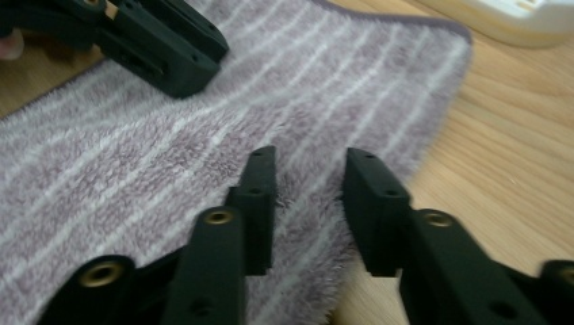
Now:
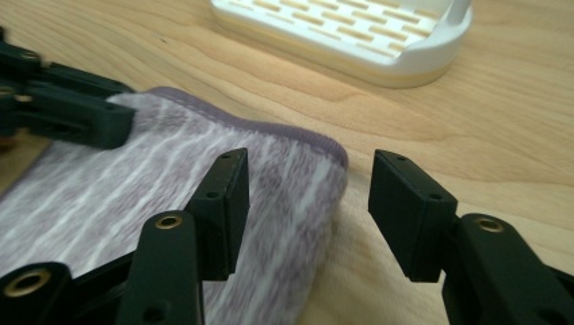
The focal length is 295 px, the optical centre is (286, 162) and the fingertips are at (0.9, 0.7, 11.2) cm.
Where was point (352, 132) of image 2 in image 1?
[471, 73]
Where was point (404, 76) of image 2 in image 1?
[530, 33]
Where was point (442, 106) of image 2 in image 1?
[558, 69]
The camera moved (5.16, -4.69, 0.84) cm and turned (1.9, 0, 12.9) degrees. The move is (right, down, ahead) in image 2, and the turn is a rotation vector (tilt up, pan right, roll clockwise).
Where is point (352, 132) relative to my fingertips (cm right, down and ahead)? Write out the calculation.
Match in image 1: (471, 73)
Lens distortion: small
Without the rotation = (471, 73) rotated by (-1.9, 0, -12.9) degrees = (446, 45)
Parallax in x = 446 − 352 = 94 px
Pixels from centre = 446 − 286 = 160 px
Depth = (focal length × move right − pixels from centre × move ahead) ÷ parallax = (295 × 5.16 − 160 × 0.84) ÷ 94 = (1522.2 − 134.4) ÷ 94 = 1387.8 ÷ 94 = 14.8 cm
Right of the camera = (x − centre x) × depth ÷ focal length = (352 − 286) × 14.8 ÷ 295 = 3.3 cm
Down from the camera = (y − centre y) × depth ÷ focal length = (132 − 162) × 14.8 ÷ 295 = -1.5 cm
Offset = (right, down, depth) − fingertips = (3.3, -1.5, 14.8) − (0.9, 0.7, 11.2) = (2.4, -2.2, 3.6) cm
If I closed now, would that point be between the fingertips? no
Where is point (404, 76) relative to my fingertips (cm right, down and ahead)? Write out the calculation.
Match in image 1: (530, 33)
Lens distortion: small
Without the rotation = (530, 33) rotated by (-1.9, 0, -12.9) degrees = (493, -6)
Parallax in x = 493 − 404 = 89 px
Pixels from centre = 493 − 286 = 207 px
Depth = (focal length × move right − pixels from centre × move ahead) ÷ parallax = (295 × 5.16 − 207 × 0.84) ÷ 89 = (1522.2 − 173.88) ÷ 89 = 1348.32 ÷ 89 = 15.1 cm
Right of the camera = (x − centre x) × depth ÷ focal length = (404 − 286) × 15.1 ÷ 295 = 6.0 cm
Down from the camera = (y − centre y) × depth ÷ focal length = (76 − 162) × 15.1 ÷ 295 = -4.4 cm
Offset = (right, down, depth) − fingertips = (6.0, -4.4, 15.1) − (0.9, 0.7, 11.2) = (5.1, -5.1, 3.9) cm
If I closed now, would that point be between the fingertips? no
